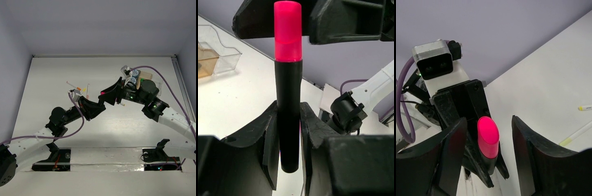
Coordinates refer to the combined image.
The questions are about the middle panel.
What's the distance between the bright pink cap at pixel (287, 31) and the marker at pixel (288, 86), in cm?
about 3.2 centimetres
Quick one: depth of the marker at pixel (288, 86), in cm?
about 11.3 centimetres
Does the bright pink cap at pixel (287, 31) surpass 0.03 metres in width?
no
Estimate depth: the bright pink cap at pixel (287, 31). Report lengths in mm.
about 102 millimetres
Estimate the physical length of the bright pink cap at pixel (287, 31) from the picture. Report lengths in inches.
about 1.3 inches
